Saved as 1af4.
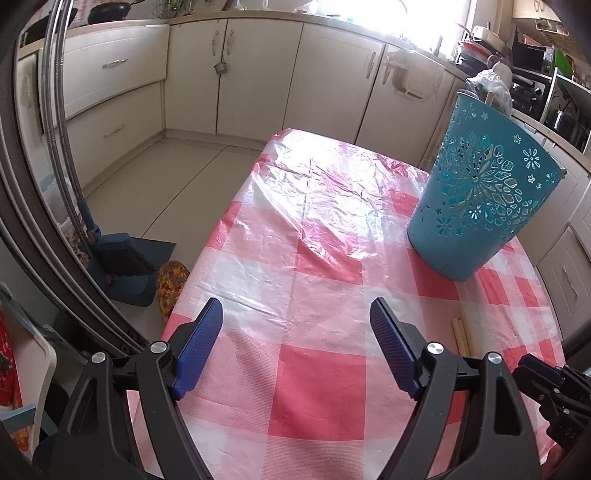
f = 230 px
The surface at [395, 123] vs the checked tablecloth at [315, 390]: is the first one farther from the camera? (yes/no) Yes.
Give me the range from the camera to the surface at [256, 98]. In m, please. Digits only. 0.973
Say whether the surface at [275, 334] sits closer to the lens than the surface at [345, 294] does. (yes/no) Yes.
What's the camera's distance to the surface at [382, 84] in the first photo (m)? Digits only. 0.815
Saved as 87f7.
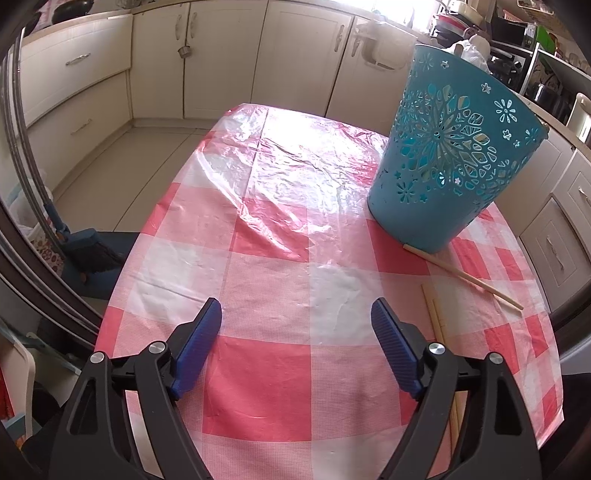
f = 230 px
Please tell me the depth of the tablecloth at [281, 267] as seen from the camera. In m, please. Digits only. 0.150
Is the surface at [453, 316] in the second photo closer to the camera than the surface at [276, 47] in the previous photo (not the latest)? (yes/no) Yes.
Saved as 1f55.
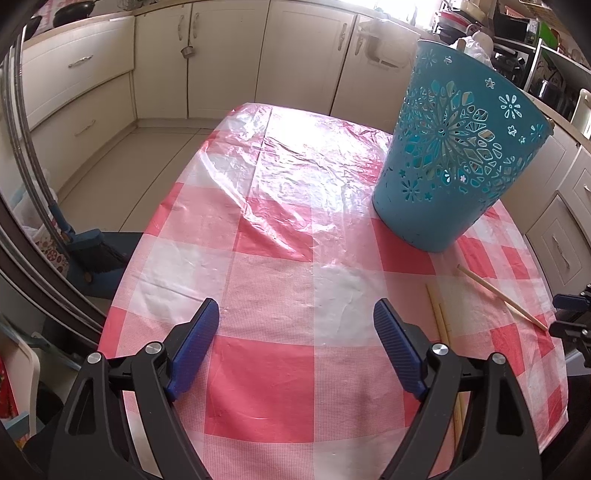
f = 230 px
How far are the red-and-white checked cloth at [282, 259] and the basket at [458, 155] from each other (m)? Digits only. 0.139
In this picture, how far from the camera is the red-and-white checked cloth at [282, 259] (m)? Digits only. 0.153
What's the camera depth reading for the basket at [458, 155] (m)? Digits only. 0.115
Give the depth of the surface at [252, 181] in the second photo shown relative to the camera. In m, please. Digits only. 0.199
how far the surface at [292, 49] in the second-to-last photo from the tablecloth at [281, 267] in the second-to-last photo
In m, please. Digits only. 1.040
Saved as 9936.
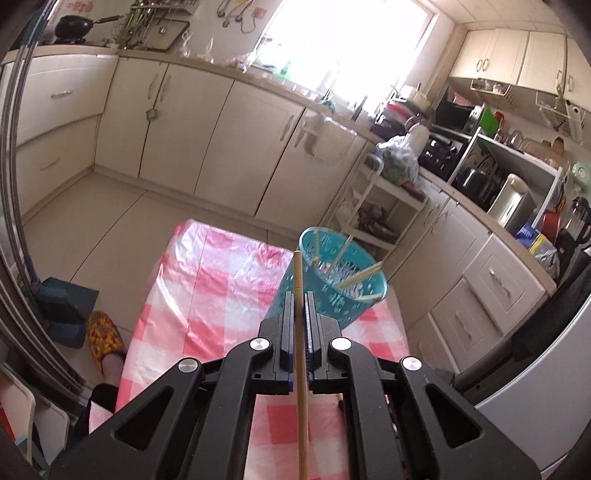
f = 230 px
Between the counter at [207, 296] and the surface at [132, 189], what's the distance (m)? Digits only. 1.173
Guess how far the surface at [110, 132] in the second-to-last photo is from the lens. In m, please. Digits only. 0.817
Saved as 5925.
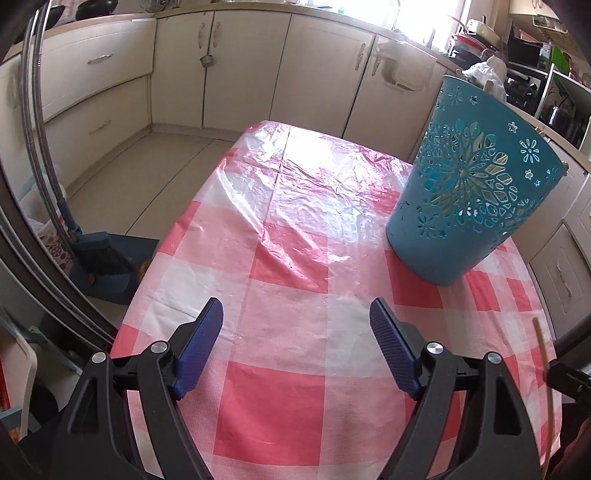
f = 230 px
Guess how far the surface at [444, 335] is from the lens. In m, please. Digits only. 0.147
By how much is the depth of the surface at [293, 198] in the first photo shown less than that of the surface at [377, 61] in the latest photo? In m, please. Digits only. 0.498
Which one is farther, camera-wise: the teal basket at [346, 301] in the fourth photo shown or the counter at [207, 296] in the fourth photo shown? counter
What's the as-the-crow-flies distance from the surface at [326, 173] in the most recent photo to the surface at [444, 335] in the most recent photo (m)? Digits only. 0.213
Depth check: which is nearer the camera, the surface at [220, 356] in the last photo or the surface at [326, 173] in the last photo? surface at [220, 356] in the last photo
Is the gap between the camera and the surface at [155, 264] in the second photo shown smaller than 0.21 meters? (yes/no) Yes.
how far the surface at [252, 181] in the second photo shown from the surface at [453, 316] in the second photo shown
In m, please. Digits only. 0.210
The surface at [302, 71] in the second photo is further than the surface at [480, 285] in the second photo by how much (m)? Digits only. 0.655
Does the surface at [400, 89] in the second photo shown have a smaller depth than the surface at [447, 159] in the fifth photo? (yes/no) No.
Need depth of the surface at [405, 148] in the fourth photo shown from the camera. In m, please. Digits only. 0.893
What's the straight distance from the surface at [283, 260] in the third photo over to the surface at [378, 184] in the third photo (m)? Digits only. 0.120
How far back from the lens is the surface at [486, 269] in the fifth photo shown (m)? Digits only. 0.218
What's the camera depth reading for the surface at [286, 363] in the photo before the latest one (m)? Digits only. 0.072
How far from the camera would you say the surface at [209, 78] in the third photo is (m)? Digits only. 0.858
